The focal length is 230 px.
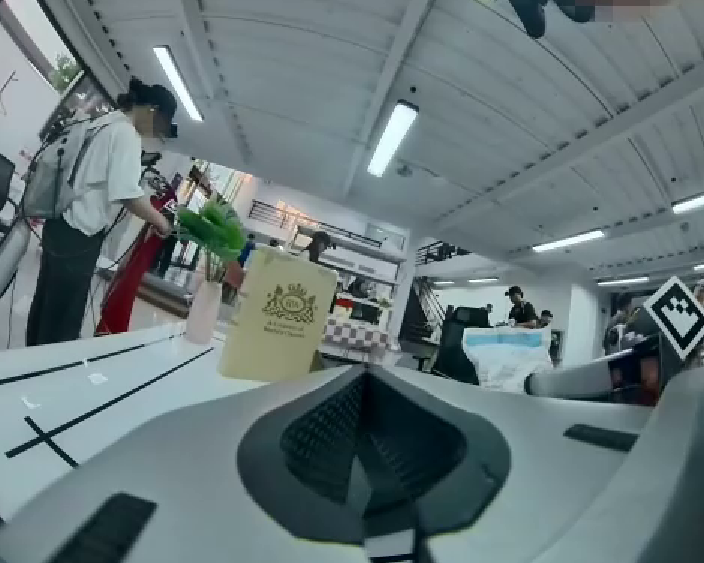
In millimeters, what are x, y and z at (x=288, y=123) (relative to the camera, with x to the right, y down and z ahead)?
(-900, -2085, 2552)

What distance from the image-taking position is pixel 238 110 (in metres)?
2.43

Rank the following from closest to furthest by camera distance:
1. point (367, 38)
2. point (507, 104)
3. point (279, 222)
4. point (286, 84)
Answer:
point (367, 38), point (507, 104), point (286, 84), point (279, 222)

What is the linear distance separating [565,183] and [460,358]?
100.56 inches

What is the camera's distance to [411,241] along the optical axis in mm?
4191

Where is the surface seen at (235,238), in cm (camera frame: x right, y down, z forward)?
(-21.7, -7.4, 39.5)

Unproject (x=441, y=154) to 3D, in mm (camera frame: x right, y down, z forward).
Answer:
(1105, -1567, 2404)

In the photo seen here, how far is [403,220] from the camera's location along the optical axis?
4.19m

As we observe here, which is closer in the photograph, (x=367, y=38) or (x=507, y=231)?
(x=367, y=38)

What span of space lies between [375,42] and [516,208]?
3104 millimetres

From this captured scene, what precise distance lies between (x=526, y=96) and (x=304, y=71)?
2.13 meters

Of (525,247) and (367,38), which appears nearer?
(367,38)

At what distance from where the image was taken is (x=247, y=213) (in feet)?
18.10

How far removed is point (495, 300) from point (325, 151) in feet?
16.93

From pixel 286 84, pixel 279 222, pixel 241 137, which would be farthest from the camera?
pixel 279 222

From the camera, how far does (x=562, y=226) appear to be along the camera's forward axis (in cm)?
288.6

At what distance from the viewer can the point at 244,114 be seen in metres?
2.50

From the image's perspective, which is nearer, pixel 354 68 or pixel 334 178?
pixel 354 68

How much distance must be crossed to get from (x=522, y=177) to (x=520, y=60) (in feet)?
5.00

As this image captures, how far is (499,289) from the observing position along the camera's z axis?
16.692ft

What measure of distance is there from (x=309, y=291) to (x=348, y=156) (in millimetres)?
3140

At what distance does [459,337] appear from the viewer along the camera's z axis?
77.81 inches

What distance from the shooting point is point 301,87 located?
190.2 cm
